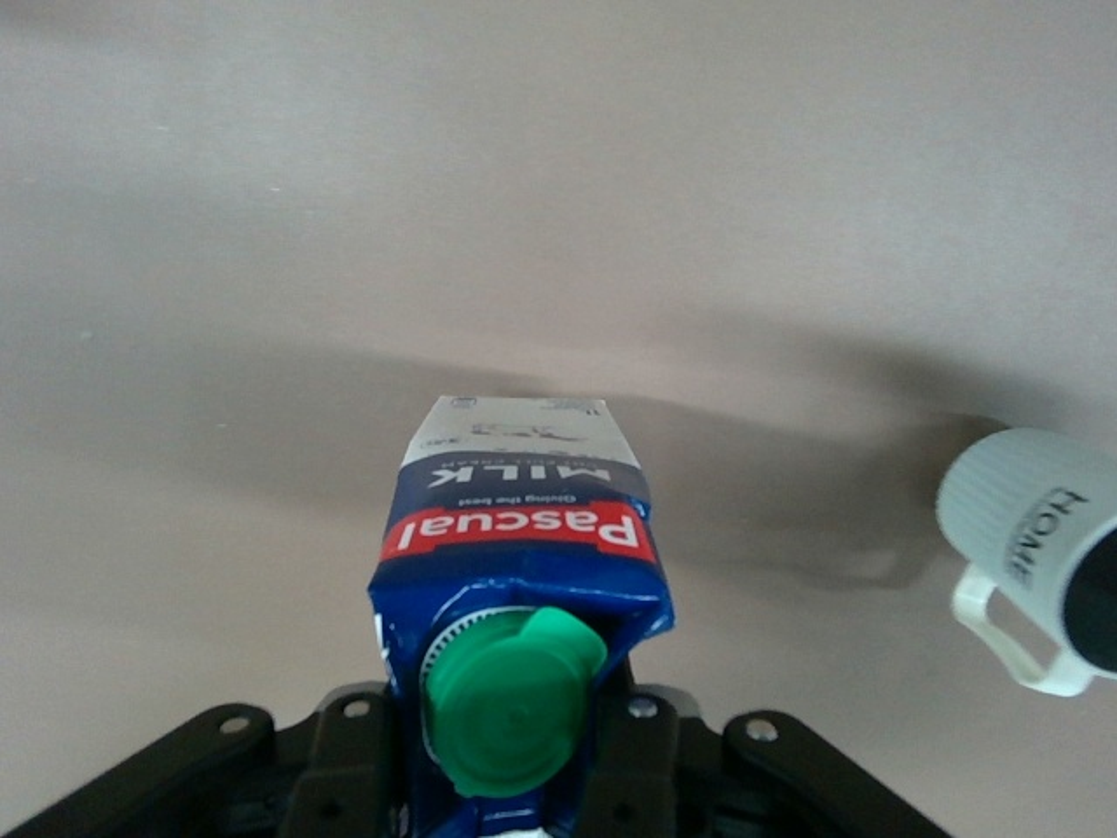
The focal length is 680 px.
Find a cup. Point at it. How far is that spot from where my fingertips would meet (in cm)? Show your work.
Where the fingertips would meet: at (521, 682), depth ≈ 16.4 cm
Cup: at (1025, 507), depth ≈ 27.6 cm
Forward = object depth - fingertip depth = 27.6 - 16.4 = 11.2 cm
Right of the fingertips ≈ 20.0 cm
Down from the fingertips ≈ -2.9 cm
Distance = √(forward² + right² + down²) = √(11.2² + 20.0² + (-2.9)²) = 23.1 cm
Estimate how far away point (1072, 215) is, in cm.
32.2
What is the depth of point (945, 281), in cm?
33.2
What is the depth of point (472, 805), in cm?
12.1
